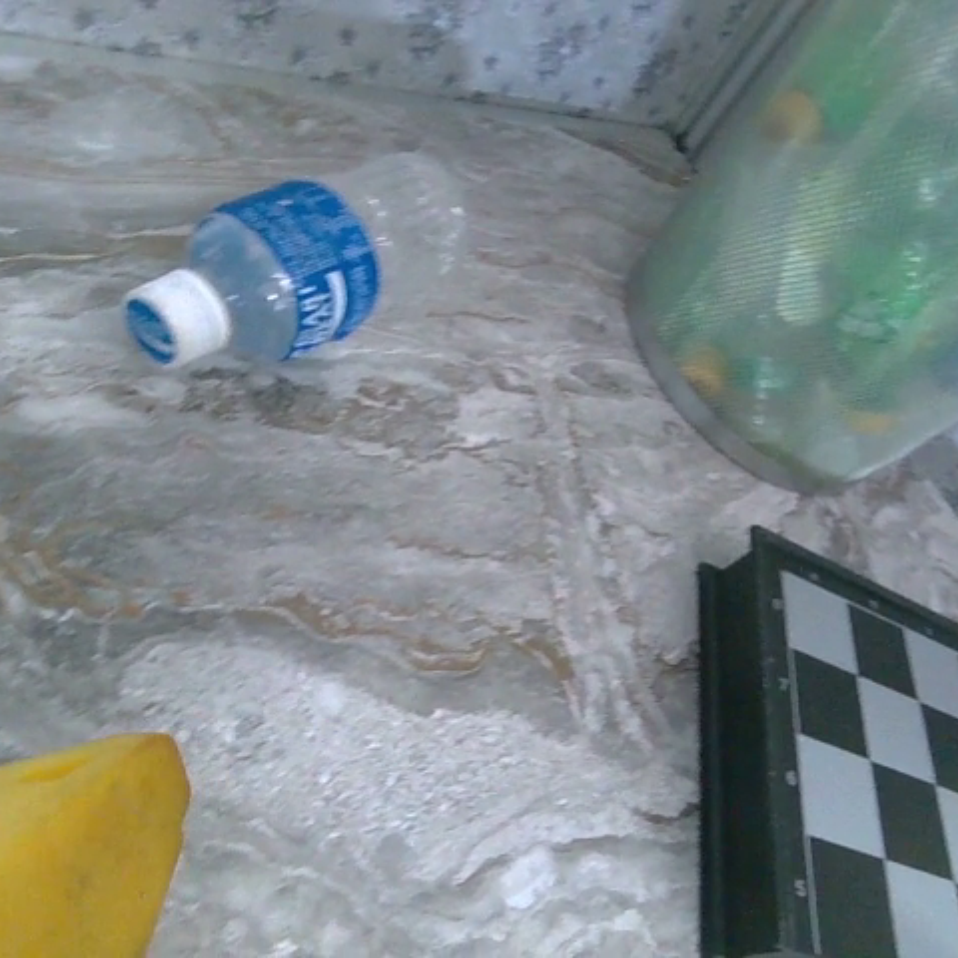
To point the jaws dead-on at the checkerboard at pixel (913, 781), how much should they move horizontally and vertically in the gripper frame in centimetres? Answer in a sentence.
Answer:
Pointing the fingers straight at the checkerboard at pixel (913, 781) calls for a shift of 14.8 cm right and 19.1 cm down.
To point the jaws dead-on at the bin at pixel (873, 240), how much should they move horizontally and vertically in the gripper frame in centimetres? Answer in a sentence.
Answer:
Pointing the fingers straight at the bin at pixel (873, 240) calls for a shift of 13.9 cm right and 1.6 cm up.
How far forward along the gripper's pointing direction does the checkerboard at pixel (913, 781) sit relative to the gripper's fingertips in centimetres? Answer in a sentence.
Answer:
Projected onto the approach axis, the distance from the fingertips to the checkerboard at pixel (913, 781) comes to 18.0 cm.
